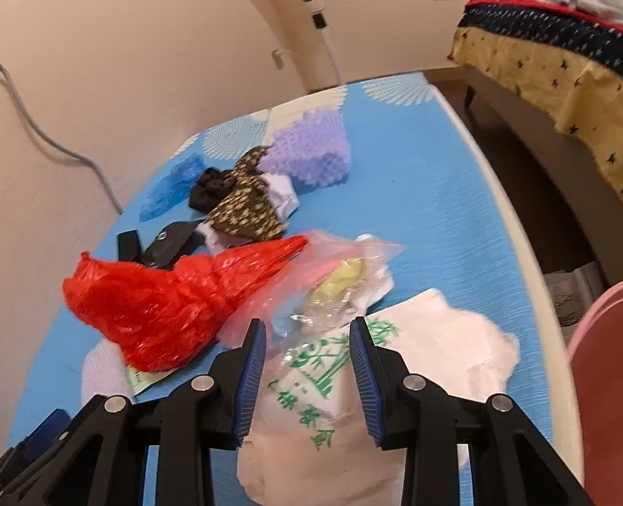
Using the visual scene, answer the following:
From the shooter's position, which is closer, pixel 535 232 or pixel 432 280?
pixel 432 280

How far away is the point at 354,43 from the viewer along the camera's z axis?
3.746 feet

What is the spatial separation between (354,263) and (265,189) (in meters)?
0.107

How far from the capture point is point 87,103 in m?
0.312

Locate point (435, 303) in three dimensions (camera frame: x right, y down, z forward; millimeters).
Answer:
(64, 26, 143)

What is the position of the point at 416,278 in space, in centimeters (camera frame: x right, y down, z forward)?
(6.2, 1.5, 16.8)

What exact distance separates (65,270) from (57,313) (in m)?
0.058

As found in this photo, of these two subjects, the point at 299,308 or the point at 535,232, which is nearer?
the point at 299,308

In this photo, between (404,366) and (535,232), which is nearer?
(404,366)

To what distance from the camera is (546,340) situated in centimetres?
10.9

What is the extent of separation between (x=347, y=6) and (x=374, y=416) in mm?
1489

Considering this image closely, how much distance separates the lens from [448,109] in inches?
11.51

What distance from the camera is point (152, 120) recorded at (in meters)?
0.451

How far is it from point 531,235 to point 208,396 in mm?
687

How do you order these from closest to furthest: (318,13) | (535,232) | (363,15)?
1. (535,232)
2. (318,13)
3. (363,15)

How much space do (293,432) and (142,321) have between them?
0.318 feet

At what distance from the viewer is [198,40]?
568 mm

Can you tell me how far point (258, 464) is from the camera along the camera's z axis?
0.371 ft

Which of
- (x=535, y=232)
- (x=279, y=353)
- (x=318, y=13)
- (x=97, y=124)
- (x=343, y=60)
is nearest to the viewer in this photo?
(x=279, y=353)

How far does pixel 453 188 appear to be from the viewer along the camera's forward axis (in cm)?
20.5

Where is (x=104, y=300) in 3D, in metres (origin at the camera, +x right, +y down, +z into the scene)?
(-0.105, 0.024, 0.124)

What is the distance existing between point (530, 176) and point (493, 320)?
0.761 meters

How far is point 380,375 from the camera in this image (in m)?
0.083
